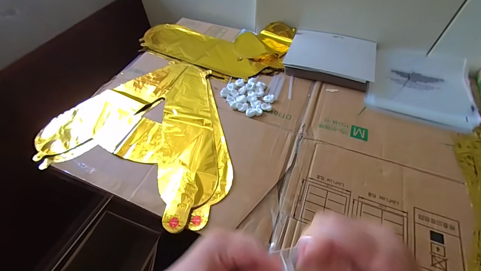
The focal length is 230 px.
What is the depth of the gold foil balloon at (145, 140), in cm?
49.7
